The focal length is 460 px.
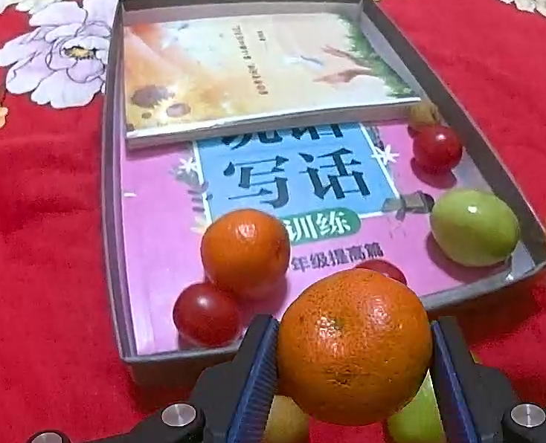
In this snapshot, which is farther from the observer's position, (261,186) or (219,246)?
(261,186)

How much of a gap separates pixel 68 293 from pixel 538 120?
0.369 metres

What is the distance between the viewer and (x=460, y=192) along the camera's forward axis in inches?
9.17

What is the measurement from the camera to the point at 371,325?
10.6 centimetres

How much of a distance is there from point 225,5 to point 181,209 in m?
0.211

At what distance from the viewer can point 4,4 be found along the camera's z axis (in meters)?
0.355

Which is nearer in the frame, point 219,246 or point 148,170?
point 219,246

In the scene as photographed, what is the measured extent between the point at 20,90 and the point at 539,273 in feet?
1.171

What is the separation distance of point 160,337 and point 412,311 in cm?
13.4

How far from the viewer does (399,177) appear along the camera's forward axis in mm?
281

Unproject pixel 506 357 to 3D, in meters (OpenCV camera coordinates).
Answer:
(0.122, 0.074, 0.214)

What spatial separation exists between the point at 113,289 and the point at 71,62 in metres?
0.221

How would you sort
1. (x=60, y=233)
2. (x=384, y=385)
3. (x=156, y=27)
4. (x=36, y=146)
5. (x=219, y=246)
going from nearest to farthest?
1. (x=384, y=385)
2. (x=219, y=246)
3. (x=60, y=233)
4. (x=36, y=146)
5. (x=156, y=27)

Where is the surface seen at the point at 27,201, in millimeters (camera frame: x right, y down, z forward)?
(-148, -10, 246)

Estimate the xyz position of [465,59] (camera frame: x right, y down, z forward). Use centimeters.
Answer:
(16.8, -14.6, 36.6)

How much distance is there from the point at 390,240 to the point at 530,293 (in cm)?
9.1

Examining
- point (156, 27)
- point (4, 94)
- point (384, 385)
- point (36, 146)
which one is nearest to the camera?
point (384, 385)

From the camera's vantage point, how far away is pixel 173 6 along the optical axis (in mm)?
354

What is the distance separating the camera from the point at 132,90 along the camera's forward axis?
0.964 feet

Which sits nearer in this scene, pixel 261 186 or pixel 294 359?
pixel 294 359

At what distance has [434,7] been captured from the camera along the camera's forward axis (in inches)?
16.36

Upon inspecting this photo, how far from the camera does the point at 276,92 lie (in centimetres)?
30.5

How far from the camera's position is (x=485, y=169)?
26.9cm
